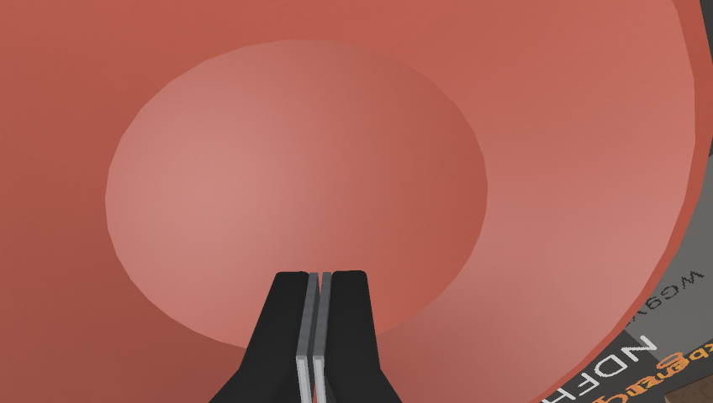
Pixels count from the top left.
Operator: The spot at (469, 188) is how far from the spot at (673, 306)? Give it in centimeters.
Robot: 9.6
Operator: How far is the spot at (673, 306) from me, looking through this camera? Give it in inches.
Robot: 5.4
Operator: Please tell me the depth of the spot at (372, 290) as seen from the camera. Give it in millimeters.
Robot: 107
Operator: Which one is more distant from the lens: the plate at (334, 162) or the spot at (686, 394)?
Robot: spot at (686, 394)
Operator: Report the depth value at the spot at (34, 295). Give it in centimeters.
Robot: 8.3
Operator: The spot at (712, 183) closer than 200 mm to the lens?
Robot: yes
